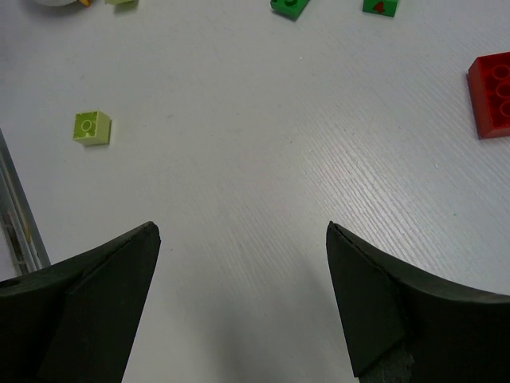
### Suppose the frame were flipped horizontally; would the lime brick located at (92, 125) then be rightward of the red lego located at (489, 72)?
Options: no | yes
yes

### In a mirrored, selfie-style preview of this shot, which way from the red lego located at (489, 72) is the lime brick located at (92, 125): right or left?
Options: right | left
right

